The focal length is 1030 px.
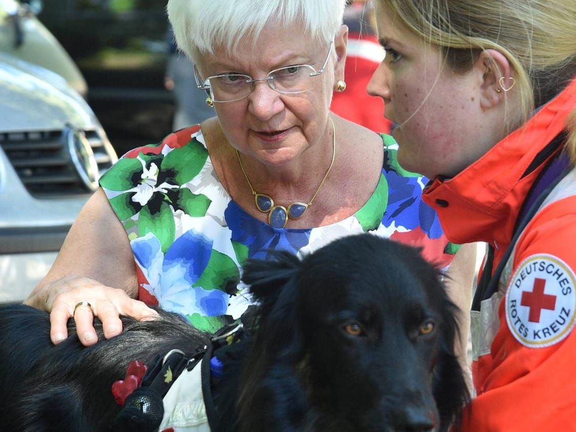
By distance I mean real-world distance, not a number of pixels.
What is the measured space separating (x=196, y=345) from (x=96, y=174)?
2073mm

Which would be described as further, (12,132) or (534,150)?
(12,132)

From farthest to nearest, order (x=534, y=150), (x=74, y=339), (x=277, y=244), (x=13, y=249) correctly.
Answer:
(x=13, y=249), (x=277, y=244), (x=74, y=339), (x=534, y=150)

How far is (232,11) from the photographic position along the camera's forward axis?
2591mm

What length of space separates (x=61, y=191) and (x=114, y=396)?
1982 millimetres

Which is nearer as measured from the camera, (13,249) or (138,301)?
(138,301)

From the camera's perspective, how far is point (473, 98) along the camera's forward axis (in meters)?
2.17

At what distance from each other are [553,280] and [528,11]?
605 mm

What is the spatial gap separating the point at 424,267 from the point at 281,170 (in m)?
0.92

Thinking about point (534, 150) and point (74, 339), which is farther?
point (74, 339)

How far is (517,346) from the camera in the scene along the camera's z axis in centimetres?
189

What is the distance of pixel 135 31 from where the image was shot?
8747 millimetres

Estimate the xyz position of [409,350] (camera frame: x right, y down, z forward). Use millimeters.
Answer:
(234, 259, 1959)

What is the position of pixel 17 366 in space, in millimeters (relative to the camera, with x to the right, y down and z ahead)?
(-624, 347, 2406)

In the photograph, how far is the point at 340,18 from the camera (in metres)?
2.81

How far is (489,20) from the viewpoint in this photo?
6.89 ft

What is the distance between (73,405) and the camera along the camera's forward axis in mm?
2295

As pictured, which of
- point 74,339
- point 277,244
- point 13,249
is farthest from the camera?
point 13,249

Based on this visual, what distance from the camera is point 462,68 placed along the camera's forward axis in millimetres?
2159

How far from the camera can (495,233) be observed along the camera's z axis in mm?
2278

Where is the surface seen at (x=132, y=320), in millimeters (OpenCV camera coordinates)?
(-370, 248, 2466)

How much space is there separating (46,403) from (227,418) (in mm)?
470

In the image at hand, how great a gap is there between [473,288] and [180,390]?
5.34 feet
